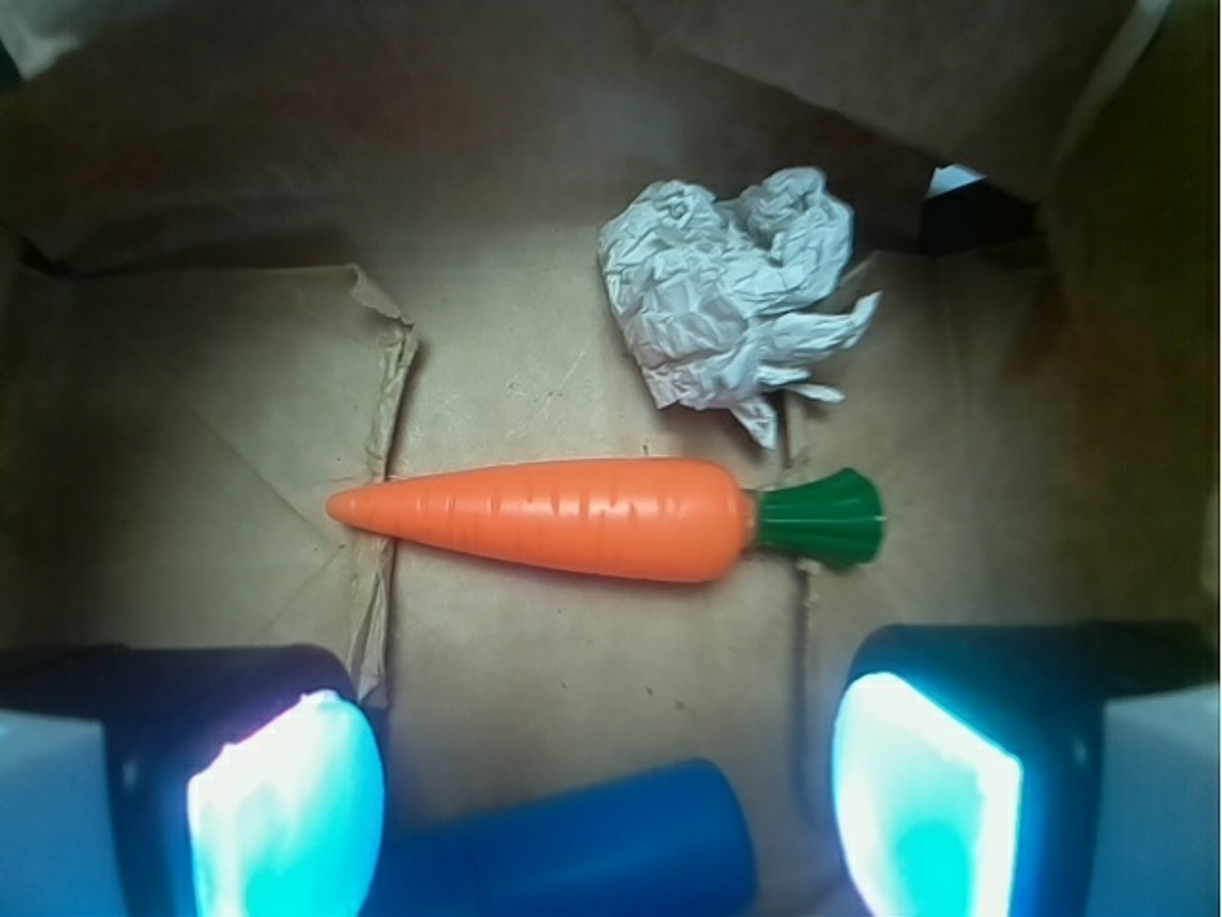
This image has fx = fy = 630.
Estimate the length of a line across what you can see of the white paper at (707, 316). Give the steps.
Physical size ≈ 5.0 cm
Edges: (624, 341), (838, 279)
Apparent size = sqrt((838 - 624)^2 + (341 - 279)^2) = 223 px
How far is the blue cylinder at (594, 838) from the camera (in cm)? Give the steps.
Physical size ≈ 7.5 cm
Edges: (394, 838), (749, 838)
Apparent size = 749 - 394 = 355 px
Distance from the camera = focal length * physical size / apparent size = 630 * 7.5 / 355 = 13.3 cm
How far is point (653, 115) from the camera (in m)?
0.15
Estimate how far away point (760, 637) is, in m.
0.16
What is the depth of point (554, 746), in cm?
15.2
